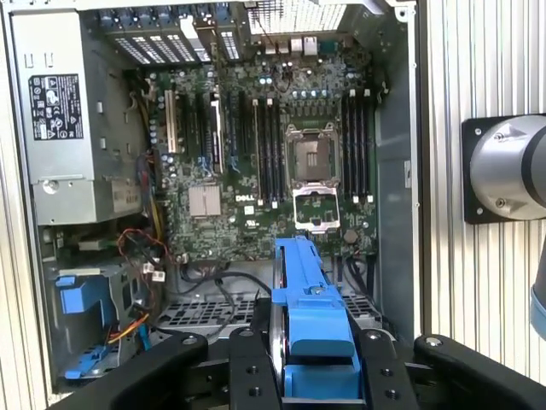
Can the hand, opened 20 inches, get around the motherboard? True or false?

True

